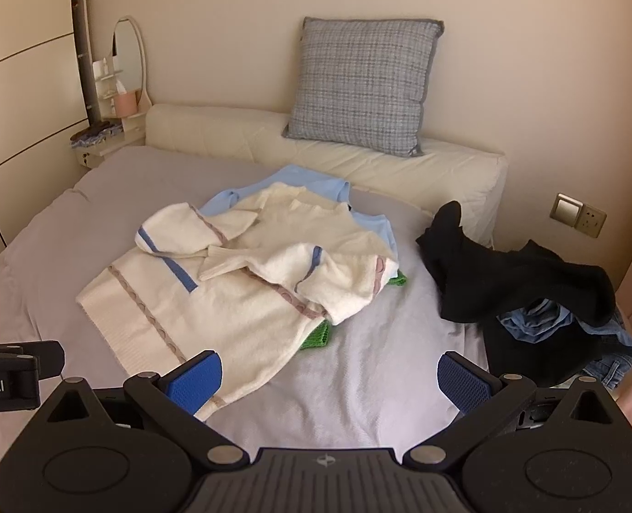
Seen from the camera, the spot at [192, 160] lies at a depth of 1087 mm.
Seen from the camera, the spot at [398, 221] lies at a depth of 761 mm.
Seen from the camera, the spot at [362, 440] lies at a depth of 453 mm.
